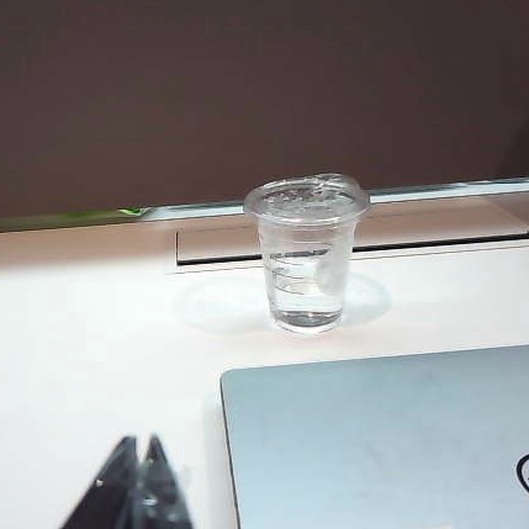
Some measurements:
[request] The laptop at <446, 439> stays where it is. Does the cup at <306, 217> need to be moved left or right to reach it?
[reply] Right.
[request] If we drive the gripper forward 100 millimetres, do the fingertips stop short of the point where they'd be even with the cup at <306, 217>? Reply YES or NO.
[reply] YES.
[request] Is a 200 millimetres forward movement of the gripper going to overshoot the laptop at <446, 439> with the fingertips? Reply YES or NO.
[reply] YES.
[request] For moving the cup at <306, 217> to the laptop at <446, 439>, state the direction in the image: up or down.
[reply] Down.
